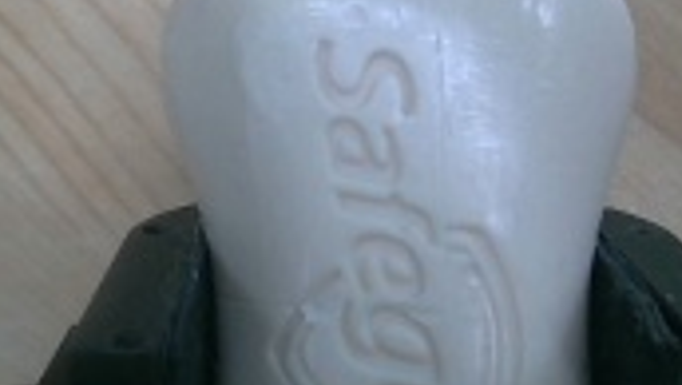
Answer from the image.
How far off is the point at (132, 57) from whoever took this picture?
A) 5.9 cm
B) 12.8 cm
B) 12.8 cm
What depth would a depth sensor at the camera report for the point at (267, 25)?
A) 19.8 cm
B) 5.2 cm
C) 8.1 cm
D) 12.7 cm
C) 8.1 cm
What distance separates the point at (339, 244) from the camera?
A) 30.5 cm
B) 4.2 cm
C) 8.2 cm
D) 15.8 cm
C) 8.2 cm
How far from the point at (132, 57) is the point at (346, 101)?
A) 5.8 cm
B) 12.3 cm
A) 5.8 cm
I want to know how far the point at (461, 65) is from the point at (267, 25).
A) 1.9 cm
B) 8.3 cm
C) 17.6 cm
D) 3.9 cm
A) 1.9 cm
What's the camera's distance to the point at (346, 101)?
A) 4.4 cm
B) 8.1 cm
B) 8.1 cm
